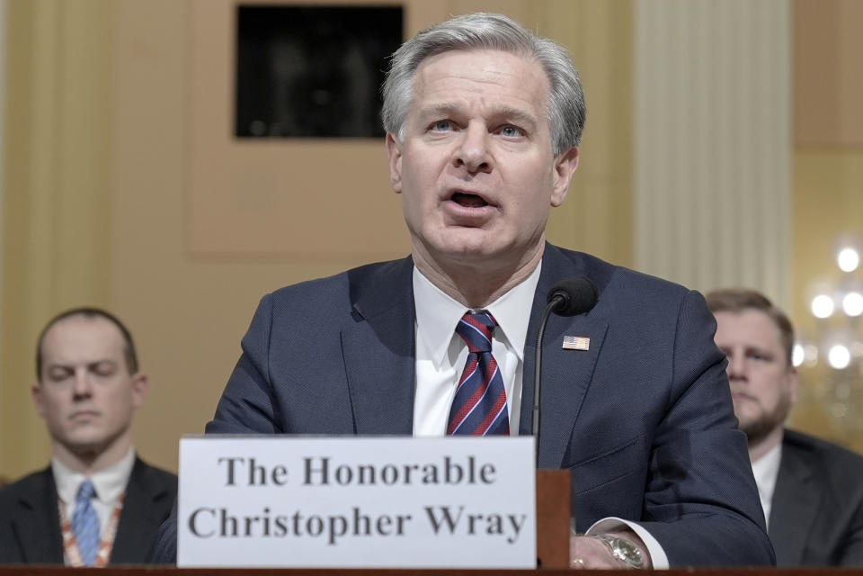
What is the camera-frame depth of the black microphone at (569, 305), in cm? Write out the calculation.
Edges: (597, 290), (535, 459)
True size across the line of sight ~ 29.0 cm
Size in pixels = sqrt((597 - 535)**2 + (459 - 290)**2) = 180 px
Focal length ~ 1300 px
Depth = focal length * true size / size in pixels = 1300 * 29.0 / 180 = 209.4 cm
